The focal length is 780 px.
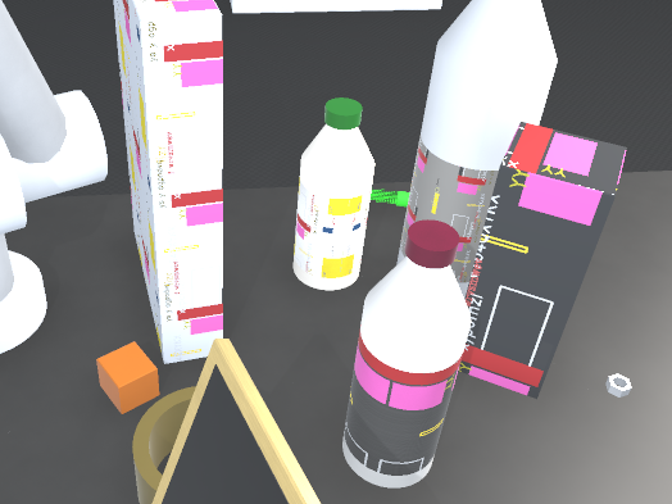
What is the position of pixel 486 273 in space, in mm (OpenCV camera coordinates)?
(111, 16, 591)

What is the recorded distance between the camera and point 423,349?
1.560 ft

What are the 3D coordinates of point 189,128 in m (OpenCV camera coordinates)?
(-0.096, -0.080, 0.501)

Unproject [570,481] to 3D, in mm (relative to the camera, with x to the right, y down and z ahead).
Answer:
(168, 166, 586)

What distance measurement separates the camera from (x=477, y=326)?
0.623 m

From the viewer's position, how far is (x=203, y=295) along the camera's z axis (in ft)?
1.960

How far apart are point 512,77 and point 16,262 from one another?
43.4 cm

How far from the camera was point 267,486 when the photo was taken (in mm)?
330

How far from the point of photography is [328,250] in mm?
691

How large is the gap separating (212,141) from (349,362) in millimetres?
237

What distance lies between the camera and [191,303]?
59.9 cm

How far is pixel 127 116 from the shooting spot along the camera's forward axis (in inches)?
25.03

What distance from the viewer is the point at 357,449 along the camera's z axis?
0.557m

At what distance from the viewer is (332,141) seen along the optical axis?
2.100ft
